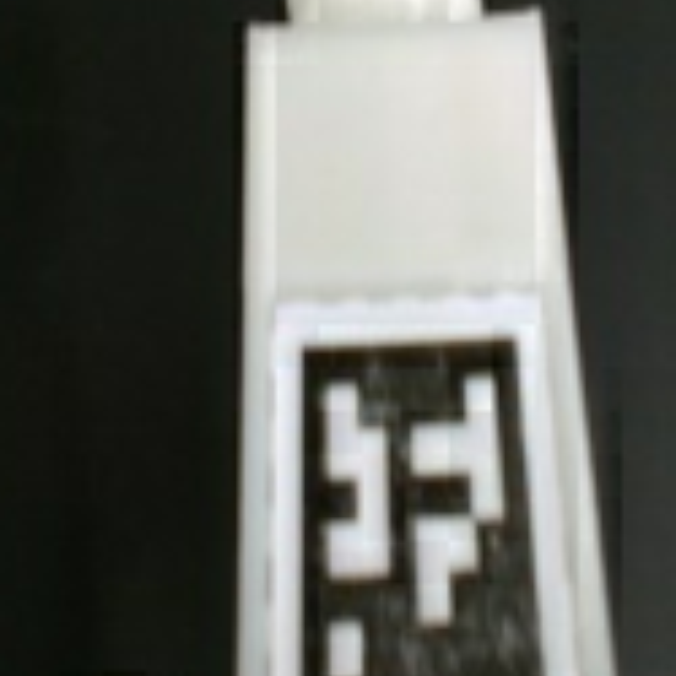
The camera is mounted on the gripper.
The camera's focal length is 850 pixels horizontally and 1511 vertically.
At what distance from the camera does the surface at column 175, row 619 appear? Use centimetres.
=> 14.7
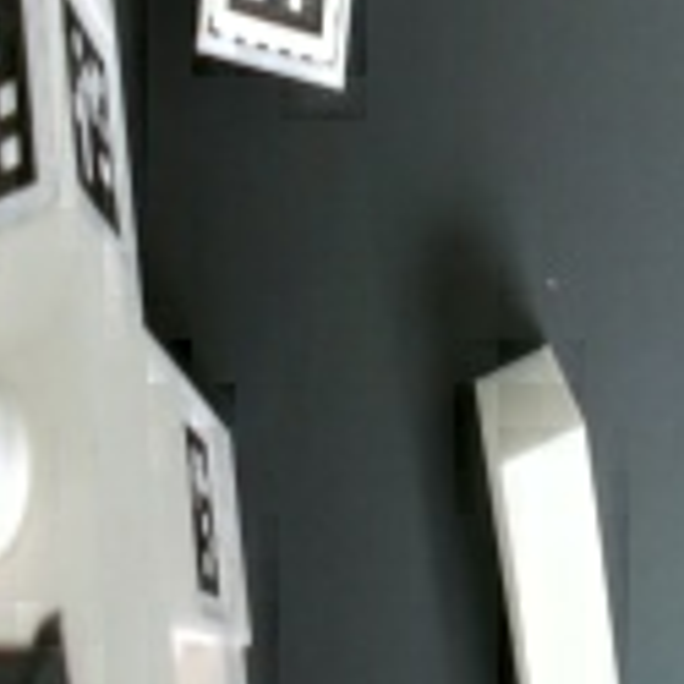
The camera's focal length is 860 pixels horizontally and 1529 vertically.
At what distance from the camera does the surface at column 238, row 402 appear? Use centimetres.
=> 22.5
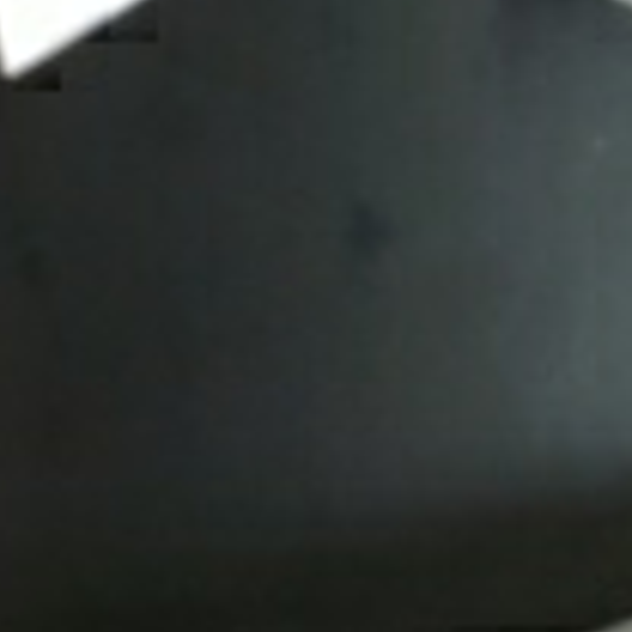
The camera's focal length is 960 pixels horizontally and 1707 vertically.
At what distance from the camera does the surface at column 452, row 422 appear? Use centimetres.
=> 18.5
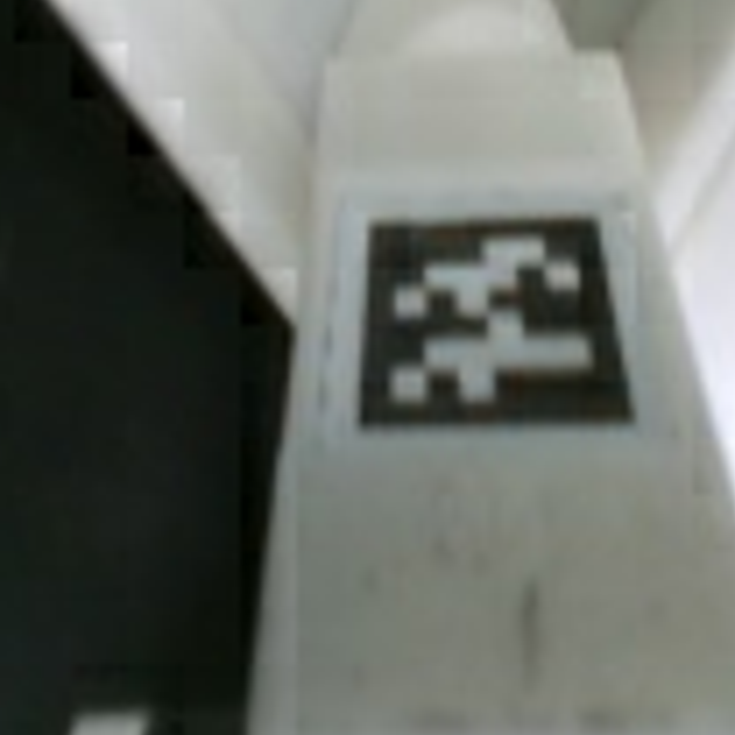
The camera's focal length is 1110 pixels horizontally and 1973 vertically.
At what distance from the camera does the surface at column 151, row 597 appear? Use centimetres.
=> 16.1
